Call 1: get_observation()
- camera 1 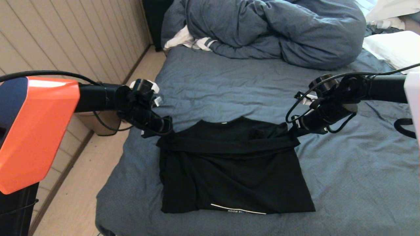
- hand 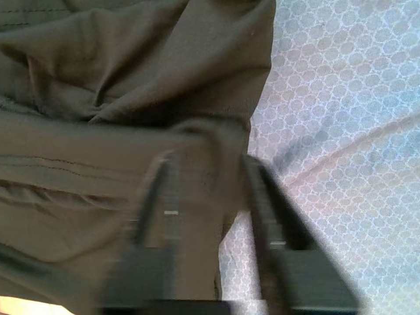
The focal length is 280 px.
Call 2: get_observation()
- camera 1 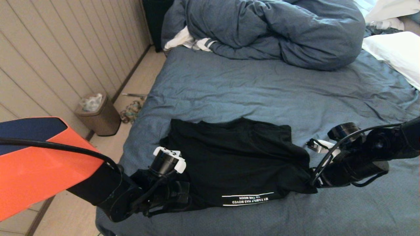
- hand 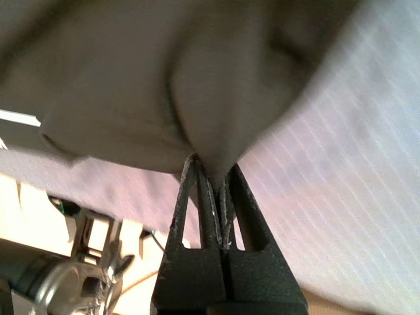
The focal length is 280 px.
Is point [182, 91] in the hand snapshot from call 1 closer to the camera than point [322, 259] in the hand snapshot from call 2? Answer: yes
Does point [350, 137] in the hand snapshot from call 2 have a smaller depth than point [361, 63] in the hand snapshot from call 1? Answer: yes
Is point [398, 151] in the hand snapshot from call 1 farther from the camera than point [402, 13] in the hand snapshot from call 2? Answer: yes
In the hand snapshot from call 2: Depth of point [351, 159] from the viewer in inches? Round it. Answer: ~5 inches
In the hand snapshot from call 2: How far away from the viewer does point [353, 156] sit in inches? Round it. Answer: ~5 inches
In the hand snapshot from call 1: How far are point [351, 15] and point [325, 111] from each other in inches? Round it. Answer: ~2 inches
